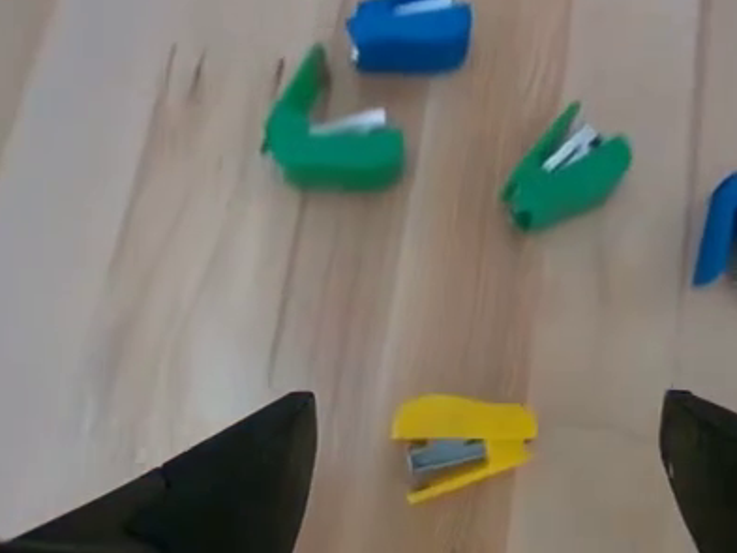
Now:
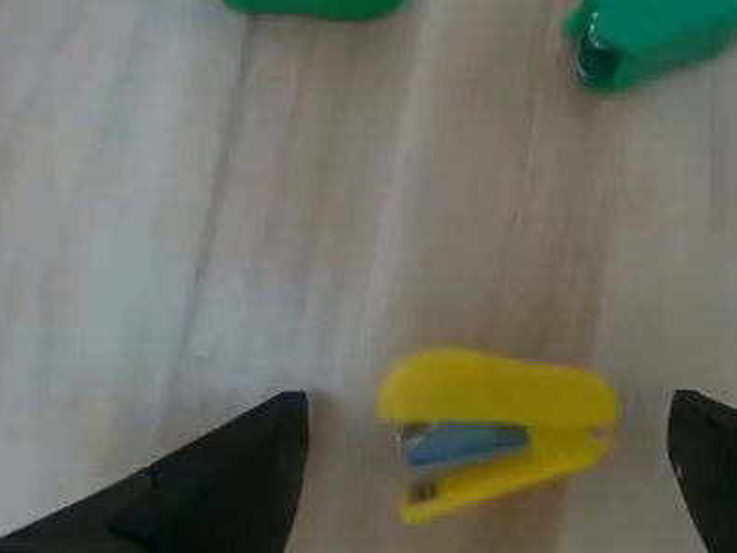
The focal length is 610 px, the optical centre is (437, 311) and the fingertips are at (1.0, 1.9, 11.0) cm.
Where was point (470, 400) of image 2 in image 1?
[446, 424]
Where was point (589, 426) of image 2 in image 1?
[522, 439]
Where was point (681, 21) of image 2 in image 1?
[566, 195]
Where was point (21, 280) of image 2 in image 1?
[154, 368]
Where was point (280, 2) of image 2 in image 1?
[321, 183]
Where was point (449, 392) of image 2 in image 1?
[434, 420]
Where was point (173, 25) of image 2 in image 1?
[254, 197]
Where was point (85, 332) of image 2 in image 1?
[197, 401]
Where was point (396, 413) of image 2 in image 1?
[402, 435]
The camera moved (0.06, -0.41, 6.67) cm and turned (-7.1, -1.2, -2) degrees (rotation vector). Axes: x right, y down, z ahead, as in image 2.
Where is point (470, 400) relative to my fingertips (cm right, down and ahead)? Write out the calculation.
Match in image 1: (446, 424)
Lens distortion: small
Without the rotation = (446, 424) rotated by (7.1, 1.2, 2) degrees = (456, 348)
Parallax in y = 348 - 400 = -52 px
Pixels from centre = 348 - 311 = 37 px
Depth = (focal length * move down - pixels from centre * move ahead) / parallax = (610 * (-0.41) - 37 * 6.67) / (-52) = (-250.1 - 246.79) / (-52) = -496.89 / (-52) = 9.6 cm
Right of the camera = (x - centre x) * depth / focal length = (470 - 437) * 9.6 / 610 = 0.5 cm
Down from the camera = (y - centre y) * depth / focal length = (400 - 311) * 9.6 / 610 = 1.4 cm
Offset = (right, down, depth) - fingertips = (0.5, 1.4, 9.6) - (1.0, 1.9, 11.0) = (-0.5, -0.5, -1.4) cm
Is that point where the fingertips would close? yes
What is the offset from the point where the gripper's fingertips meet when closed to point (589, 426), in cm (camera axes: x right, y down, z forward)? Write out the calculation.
Match in image 1: (522, 439)
Lens distortion: small
Without the rotation = (522, 439) rotated by (7.1, 1.2, 2) degrees = (530, 365)
Parallax in y = 365 - 426 = -61 px
Pixels from centre = 365 - 311 = 54 px
Depth = (focal length * move down - pixels from centre * move ahead) / parallax = (610 * (-0.41) - 54 * 6.67) / (-61) = (-250.1 - 360.18) / (-61) = -610.28 / (-61) = 10.0 cm
Right of the camera = (x - centre x) * depth / focal length = (589 - 437) * 10.0 / 610 = 2.5 cm
Down from the camera = (y - centre y) * depth / focal length = (426 - 311) * 10.0 / 610 = 1.9 cm
Offset = (right, down, depth) - fingertips = (2.5, 1.9, 10.0) - (1.0, 1.9, 11.0) = (1.5, 0.0, -1.0) cm
Is that point where the fingertips would close? yes
